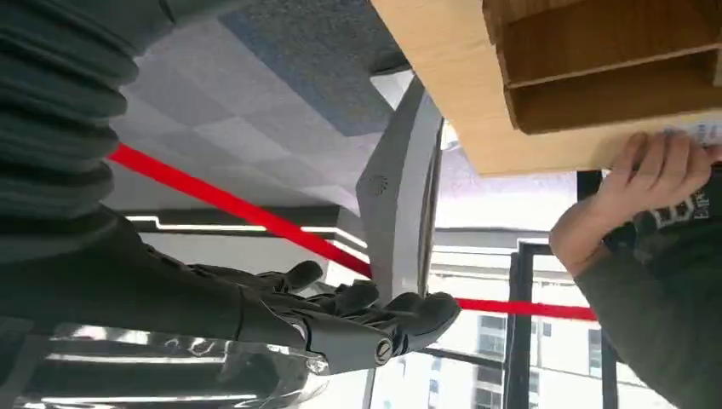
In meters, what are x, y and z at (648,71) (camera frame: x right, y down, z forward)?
(0.158, -0.075, 0.201)

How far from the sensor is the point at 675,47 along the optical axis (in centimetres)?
17.5

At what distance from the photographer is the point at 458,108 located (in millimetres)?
440

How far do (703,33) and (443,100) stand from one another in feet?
0.88

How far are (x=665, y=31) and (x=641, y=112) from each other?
4.0cm

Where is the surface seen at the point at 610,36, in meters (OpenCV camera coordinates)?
(0.133, -0.091, 0.195)

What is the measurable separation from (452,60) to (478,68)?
28mm

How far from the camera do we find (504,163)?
0.54m

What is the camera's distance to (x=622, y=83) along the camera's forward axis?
0.675ft

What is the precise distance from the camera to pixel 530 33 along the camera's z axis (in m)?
0.22

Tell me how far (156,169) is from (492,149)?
595 millimetres

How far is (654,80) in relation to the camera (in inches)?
7.78

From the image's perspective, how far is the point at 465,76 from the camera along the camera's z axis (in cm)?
38.8

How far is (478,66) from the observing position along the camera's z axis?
0.37 metres

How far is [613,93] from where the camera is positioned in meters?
0.21

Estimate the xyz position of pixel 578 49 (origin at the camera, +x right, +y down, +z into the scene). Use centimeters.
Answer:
(12.0, -8.7, 20.1)

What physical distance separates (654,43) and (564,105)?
0.160ft

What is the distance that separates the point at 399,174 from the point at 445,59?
91.9 cm
